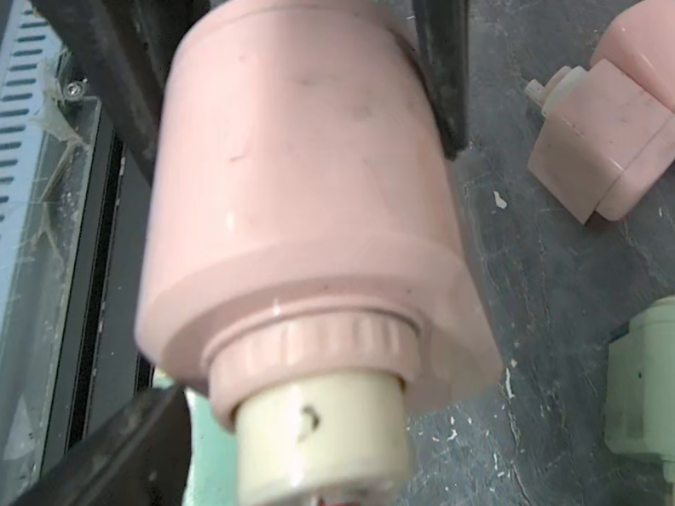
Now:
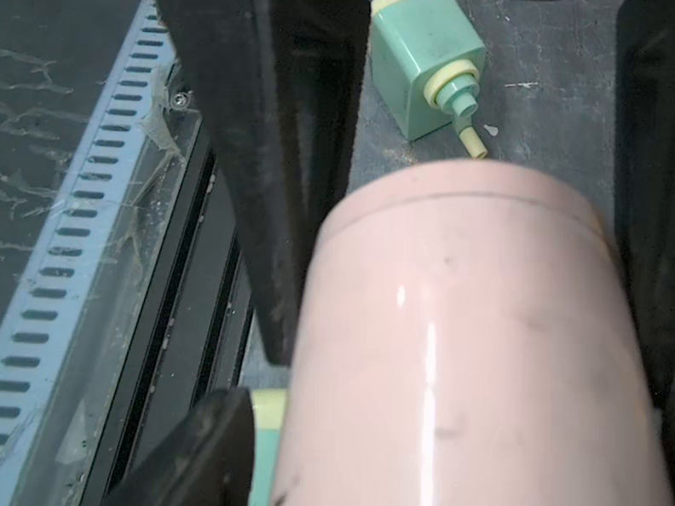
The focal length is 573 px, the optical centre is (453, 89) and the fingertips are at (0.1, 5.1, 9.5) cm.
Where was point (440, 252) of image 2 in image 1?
[237, 54]
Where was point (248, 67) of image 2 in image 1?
out of view
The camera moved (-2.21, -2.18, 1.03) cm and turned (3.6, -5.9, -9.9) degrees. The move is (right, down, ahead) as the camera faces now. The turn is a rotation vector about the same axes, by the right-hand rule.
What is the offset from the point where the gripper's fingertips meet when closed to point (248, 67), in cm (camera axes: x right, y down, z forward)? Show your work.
Match in image 1: out of view, so can't triangulate
Estimated depth ≈ 8.8 cm
Right of the camera = (x - centre x) * depth / focal length = (248 - 453) * 8.8 / 573 = -3.1 cm
Down from the camera = (y - centre y) * depth / focal length = (67 - 89) * 8.8 / 573 = -0.3 cm
From the fingertips = (right, down, depth) - fingertips = (-3.1, -0.3, 8.8) - (0.1, 5.1, 9.5) = (-3.2, -5.4, -0.7) cm
Between the fingers? no
